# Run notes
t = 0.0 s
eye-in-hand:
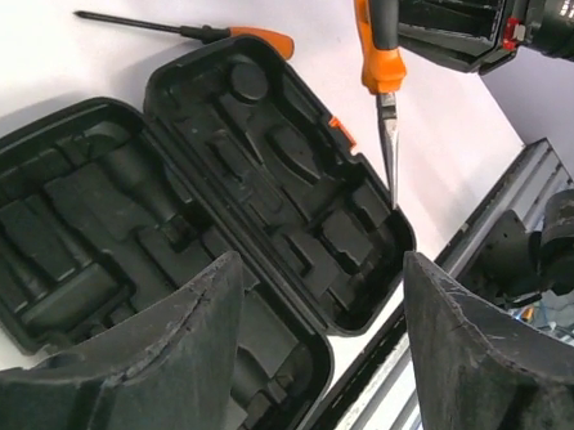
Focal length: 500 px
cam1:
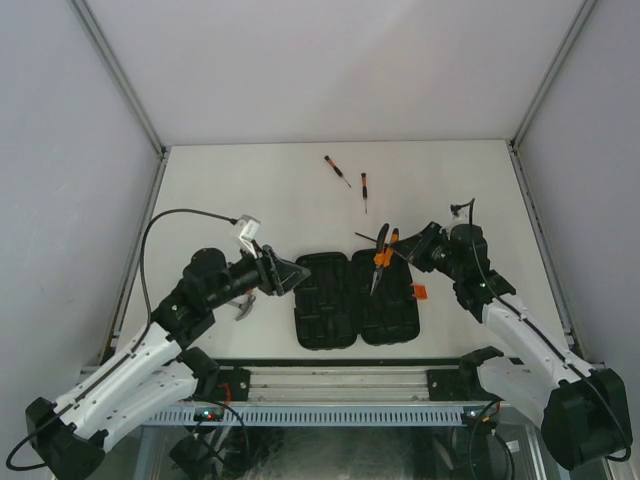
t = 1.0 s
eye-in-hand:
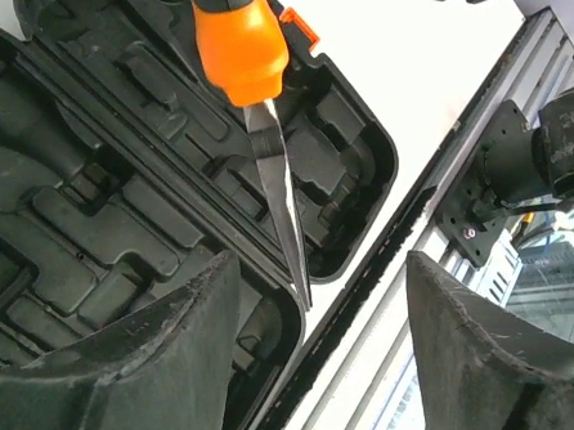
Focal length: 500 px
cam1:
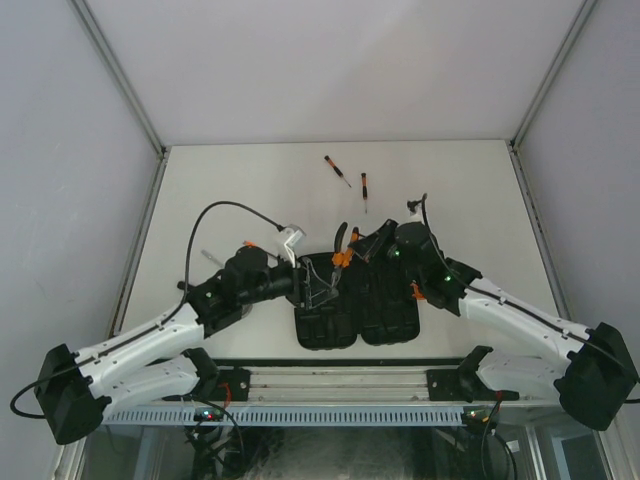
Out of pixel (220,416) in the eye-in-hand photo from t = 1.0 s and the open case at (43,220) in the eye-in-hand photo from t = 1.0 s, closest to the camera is pixel (220,416) in the eye-in-hand photo from t = 1.0 s.
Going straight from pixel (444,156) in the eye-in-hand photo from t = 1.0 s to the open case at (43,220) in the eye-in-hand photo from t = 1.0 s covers 34.6 cm.
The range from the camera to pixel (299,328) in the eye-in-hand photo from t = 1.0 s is 31.2 cm.
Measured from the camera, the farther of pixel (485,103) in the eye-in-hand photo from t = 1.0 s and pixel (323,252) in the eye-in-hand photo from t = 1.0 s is pixel (485,103) in the eye-in-hand photo from t = 1.0 s.
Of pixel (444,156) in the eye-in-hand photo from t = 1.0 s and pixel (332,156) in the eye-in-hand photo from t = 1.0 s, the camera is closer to pixel (332,156) in the eye-in-hand photo from t = 1.0 s.
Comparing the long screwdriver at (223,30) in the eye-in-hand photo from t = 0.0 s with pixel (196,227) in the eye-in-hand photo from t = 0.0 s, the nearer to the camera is pixel (196,227) in the eye-in-hand photo from t = 0.0 s.
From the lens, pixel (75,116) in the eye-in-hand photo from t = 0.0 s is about 33.2 cm away.
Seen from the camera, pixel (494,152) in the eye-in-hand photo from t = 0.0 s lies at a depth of 66.7 cm.
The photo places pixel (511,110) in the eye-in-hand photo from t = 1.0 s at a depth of 52.2 cm.
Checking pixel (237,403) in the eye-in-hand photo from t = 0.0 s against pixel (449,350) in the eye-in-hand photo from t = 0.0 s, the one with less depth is pixel (449,350) in the eye-in-hand photo from t = 0.0 s.
